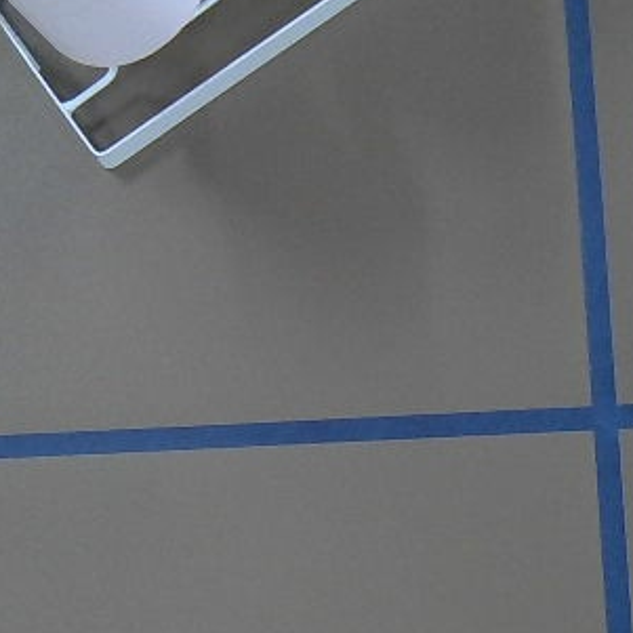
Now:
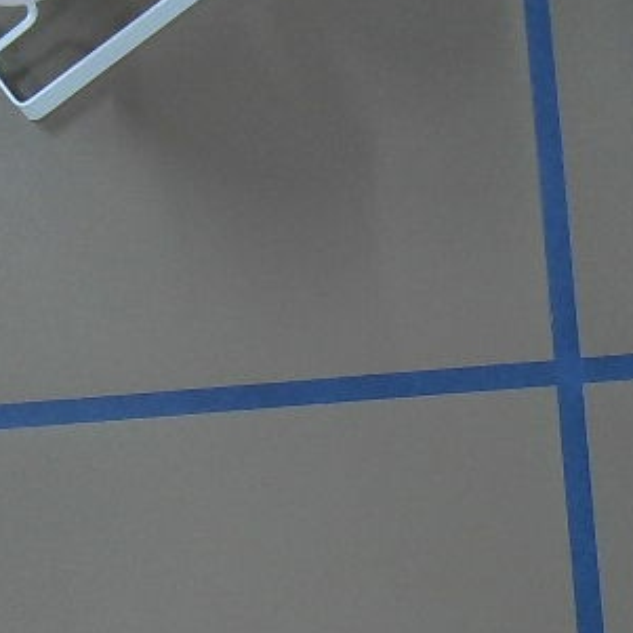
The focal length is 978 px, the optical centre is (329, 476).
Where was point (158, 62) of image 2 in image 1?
[226, 118]
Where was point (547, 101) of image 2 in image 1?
[590, 165]
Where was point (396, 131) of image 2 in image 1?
[447, 188]
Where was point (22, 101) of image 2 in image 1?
[99, 151]
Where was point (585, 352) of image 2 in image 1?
[622, 399]
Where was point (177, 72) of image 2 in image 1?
[244, 128]
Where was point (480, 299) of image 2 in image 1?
[523, 347]
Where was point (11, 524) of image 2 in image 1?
[71, 545]
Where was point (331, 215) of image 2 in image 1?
[384, 264]
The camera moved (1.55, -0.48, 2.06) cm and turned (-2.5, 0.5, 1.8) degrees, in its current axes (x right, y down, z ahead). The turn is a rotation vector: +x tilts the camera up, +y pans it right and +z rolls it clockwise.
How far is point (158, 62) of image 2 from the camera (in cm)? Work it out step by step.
Same point in image 1: (226, 118)
Lens distortion: small
Without the rotation = (226, 118) rotated by (2.5, -0.5, -1.8) degrees = (203, 72)
Disparity in x = 203 - 158 = 45 px
Pixels from centre = 203 - 329 = -126 px
Depth = (focal length * move right - pixels from centre * move ahead) / disparity = (978 * 1.55 - (-126) * 2.06) / 45 = (1515.9 - (-259.56)) / 45 = 1775.46 / 45 = 39.5 cm
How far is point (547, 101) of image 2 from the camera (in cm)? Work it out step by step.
Same point in image 1: (590, 165)
Lens distortion: small
Without the rotation = (590, 165) rotated by (2.5, -0.5, -1.8) degrees = (574, 110)
Disparity in x = 574 - 547 = 27 px
Pixels from centre = 574 - 329 = 245 px
Depth = (focal length * move right - pixels from centre * move ahead) / disparity = (978 * 1.55 - 245 * 2.06) / 27 = (1515.9 - 504.7) / 27 = 1011.2 / 27 = 37.5 cm
